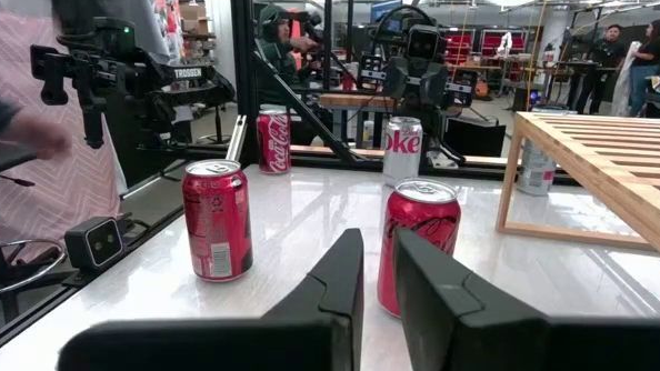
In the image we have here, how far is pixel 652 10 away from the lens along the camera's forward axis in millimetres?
3077

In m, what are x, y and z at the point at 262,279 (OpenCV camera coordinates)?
(-0.075, 0.105, 0.407)

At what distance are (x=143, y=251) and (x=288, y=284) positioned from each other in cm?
20.1

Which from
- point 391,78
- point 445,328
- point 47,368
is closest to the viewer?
point 445,328

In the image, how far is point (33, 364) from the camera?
29.3 cm

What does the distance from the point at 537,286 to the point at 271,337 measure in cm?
44.3

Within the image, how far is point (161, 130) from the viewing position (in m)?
0.821

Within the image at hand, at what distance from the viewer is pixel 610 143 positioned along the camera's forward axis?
12.20 inches

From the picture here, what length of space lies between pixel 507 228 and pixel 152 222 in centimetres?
51.8

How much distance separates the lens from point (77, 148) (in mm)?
2348

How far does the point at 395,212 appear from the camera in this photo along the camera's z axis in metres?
0.311

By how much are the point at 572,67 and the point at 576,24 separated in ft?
1.362

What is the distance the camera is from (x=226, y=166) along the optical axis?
0.380m

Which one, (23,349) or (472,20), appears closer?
(23,349)

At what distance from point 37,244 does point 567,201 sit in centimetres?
246.4

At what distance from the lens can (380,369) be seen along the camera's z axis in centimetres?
29.1

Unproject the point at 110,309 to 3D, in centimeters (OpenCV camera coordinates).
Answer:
(-21.5, 12.2, 35.7)

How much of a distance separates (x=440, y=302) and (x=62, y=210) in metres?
2.780

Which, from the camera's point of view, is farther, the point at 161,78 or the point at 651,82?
the point at 651,82

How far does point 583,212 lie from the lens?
585 millimetres

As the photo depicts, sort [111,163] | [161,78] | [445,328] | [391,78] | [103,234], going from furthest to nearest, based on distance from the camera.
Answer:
1. [111,163]
2. [161,78]
3. [391,78]
4. [103,234]
5. [445,328]

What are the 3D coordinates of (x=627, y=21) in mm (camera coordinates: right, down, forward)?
(2659, -1465, 3185)

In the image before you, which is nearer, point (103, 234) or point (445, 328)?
point (445, 328)
